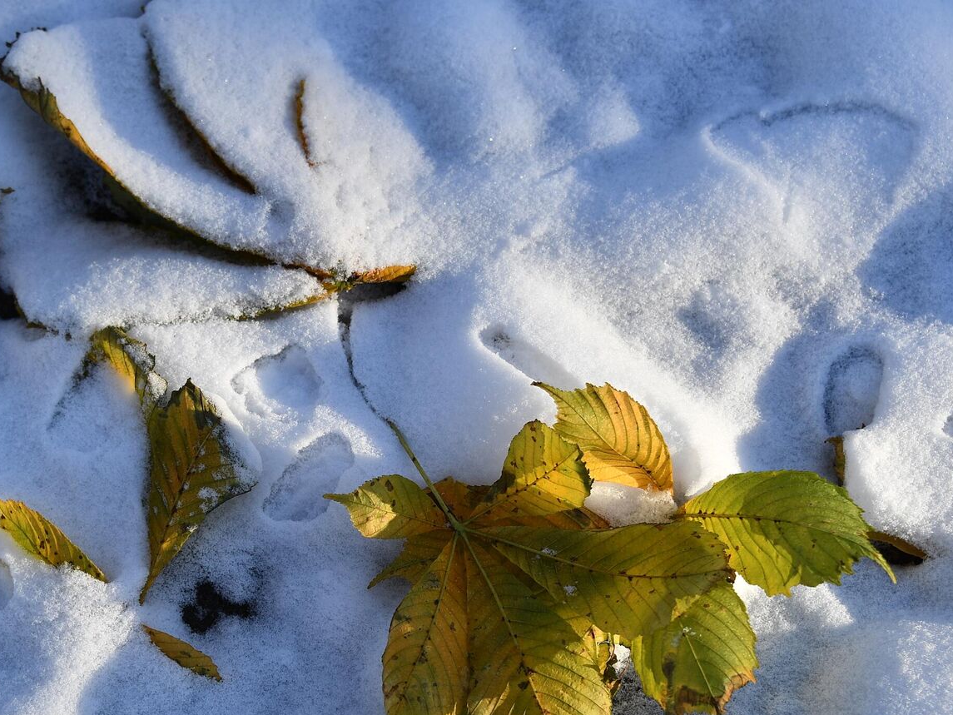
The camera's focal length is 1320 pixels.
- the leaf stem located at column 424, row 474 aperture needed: 3 millimetres.
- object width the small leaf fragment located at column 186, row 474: 48 millimetres.
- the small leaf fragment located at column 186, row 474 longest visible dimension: 98 millimetres.
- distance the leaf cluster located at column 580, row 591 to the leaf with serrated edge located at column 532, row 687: 44 millimetres.
